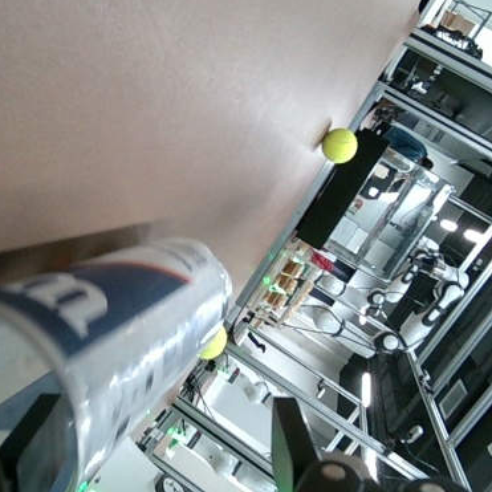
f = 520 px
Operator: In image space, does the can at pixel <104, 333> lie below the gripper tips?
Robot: no
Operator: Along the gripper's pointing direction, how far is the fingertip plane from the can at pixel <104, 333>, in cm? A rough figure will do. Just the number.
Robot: 1
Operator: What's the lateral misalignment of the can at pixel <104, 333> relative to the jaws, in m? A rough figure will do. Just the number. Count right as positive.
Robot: -0.02
